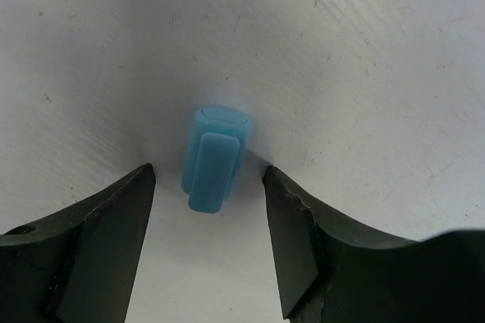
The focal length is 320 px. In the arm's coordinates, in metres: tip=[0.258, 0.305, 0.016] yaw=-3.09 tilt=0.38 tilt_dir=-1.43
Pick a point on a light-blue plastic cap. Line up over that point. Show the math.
Light-blue plastic cap: at (217, 150)
Going straight down, the gripper lands at: (209, 172)
Error right in the picture ≈ 0.005 m
Error up in the picture ≈ 0.023 m
Picture right, in the arm's axes = (cos(yaw), sin(yaw)) = (cos(-3.09), sin(-3.09)) = (-0.999, -0.052)
Picture up, in the arm's axes = (-sin(yaw), cos(yaw)) = (0.052, -0.999)
Move = error right × picture right + error up × picture up = 0.005 × (-0.999, -0.052) + 0.023 × (0.052, -0.999) = (-0.004, -0.023) m
New position = tip + move = (0.258, 0.305) + (-0.004, -0.023) = (0.254, 0.282) m
Distance to move = √((-0.004)² + (-0.023)²) = 0.023 m
Lined up to begin with (within 0.02 m)? 0.023 ≥ 0.02, so no
